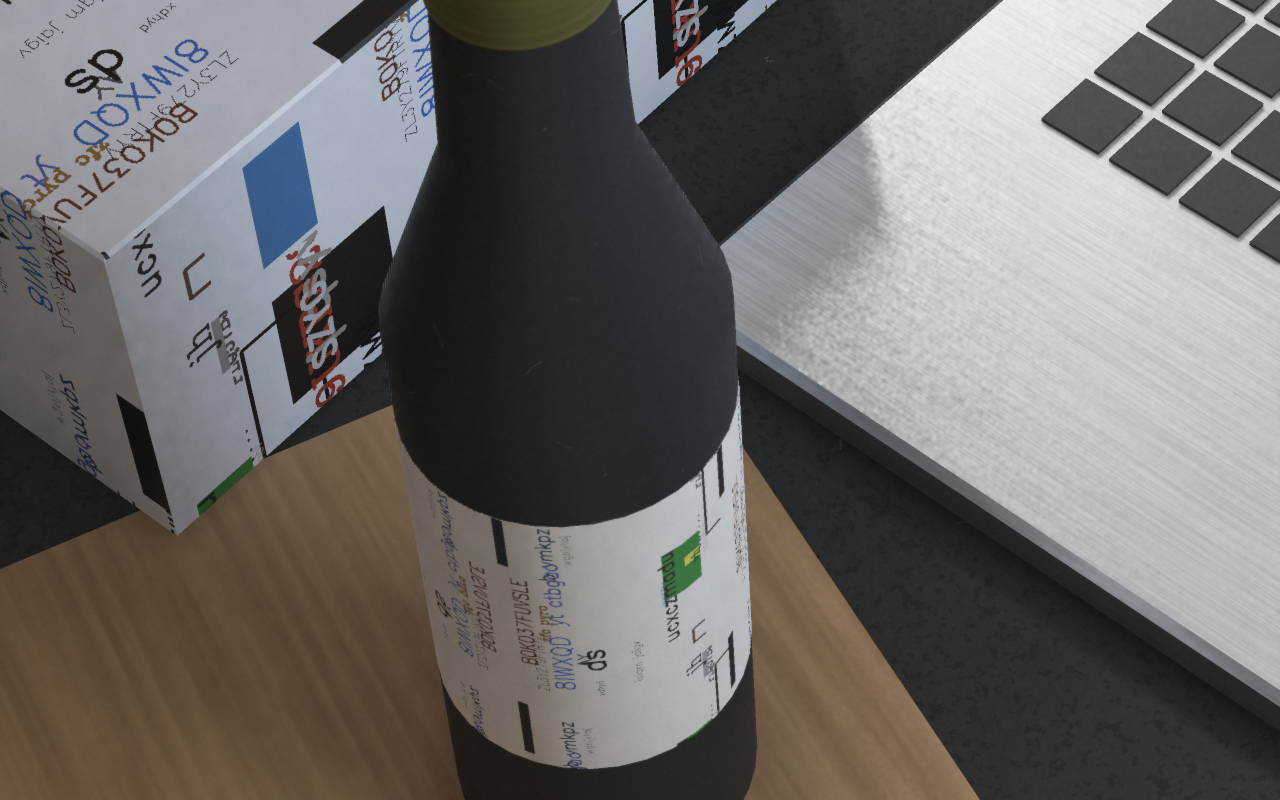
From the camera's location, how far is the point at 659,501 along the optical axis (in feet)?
1.93

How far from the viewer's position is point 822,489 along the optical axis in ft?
2.40

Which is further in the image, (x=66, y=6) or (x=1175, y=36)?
(x=1175, y=36)

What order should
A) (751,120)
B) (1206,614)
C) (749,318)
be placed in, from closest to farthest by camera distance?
(1206,614)
(749,318)
(751,120)

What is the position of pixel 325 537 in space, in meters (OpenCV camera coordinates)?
(-0.066, 0.029, 0.732)

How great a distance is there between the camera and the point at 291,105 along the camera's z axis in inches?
27.07

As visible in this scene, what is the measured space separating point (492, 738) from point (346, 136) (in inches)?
5.29

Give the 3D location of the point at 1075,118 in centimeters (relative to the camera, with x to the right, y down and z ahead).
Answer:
(9.7, -6.3, 77.7)

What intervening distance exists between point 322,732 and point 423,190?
172 mm

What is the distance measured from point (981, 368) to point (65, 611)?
0.649 ft

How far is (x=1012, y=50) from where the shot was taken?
2.601ft

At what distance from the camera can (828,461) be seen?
738mm

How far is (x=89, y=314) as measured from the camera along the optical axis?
687 mm

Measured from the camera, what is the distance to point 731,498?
2.008ft

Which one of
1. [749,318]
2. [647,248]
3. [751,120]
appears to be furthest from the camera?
[751,120]

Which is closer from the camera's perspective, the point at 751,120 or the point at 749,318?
the point at 749,318

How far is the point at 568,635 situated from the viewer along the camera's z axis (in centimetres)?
61.2

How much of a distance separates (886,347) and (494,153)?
218 mm

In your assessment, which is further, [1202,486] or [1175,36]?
[1175,36]

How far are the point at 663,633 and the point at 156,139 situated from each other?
5.90 inches

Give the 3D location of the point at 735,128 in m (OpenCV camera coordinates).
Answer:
(0.022, -0.062, 0.799)

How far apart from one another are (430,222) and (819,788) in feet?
0.58

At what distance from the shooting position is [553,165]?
21.21 inches
